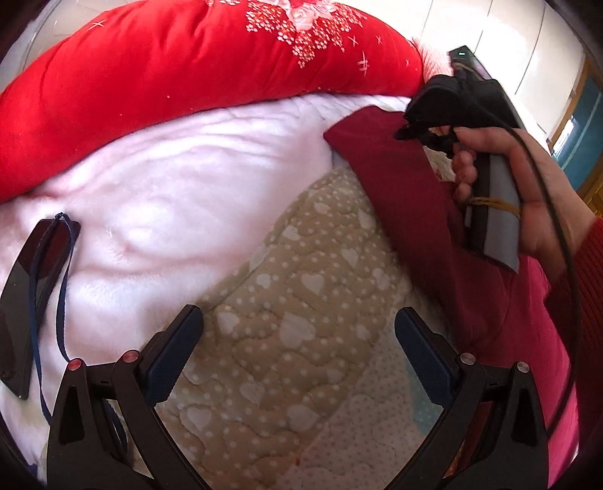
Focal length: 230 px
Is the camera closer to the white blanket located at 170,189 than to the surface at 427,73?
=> Yes
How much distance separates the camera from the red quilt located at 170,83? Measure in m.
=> The red quilt located at 170,83 sits about 0.149 m away.
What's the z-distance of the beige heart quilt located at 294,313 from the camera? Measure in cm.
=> The depth is 11.7 cm.
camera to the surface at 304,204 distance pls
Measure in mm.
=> The surface at 304,204 sits about 157 mm away.
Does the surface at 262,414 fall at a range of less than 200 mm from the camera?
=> Yes
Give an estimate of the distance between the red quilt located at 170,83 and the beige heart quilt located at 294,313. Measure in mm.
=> Roughly 218 mm.
